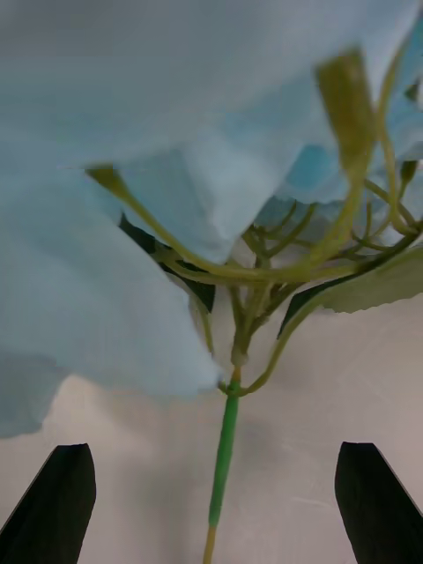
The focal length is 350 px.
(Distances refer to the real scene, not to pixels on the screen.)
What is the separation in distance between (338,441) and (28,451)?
4.84 inches

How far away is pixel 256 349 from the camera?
13.5 cm

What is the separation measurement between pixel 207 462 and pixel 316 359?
58 millimetres

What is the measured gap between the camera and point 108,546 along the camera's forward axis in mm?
135

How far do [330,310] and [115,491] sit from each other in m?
0.110

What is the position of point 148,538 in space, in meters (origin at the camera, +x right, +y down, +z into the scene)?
(-0.023, 0.100, 0.134)

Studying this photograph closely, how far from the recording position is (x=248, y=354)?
0.135m

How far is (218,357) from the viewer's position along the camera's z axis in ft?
0.445

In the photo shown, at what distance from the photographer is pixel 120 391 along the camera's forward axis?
0.451 feet

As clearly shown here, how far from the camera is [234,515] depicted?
0.434 ft

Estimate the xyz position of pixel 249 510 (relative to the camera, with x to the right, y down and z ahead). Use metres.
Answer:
(0.016, 0.087, 0.132)

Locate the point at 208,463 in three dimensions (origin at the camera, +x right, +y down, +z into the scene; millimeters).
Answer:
(1, 70, 134)

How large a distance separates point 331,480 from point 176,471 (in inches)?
2.33

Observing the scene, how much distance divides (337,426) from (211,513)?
0.060 meters

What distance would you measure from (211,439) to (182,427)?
0.040ft

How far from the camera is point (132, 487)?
0.136 meters

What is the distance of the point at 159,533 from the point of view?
0.440ft

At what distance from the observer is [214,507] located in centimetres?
13.3
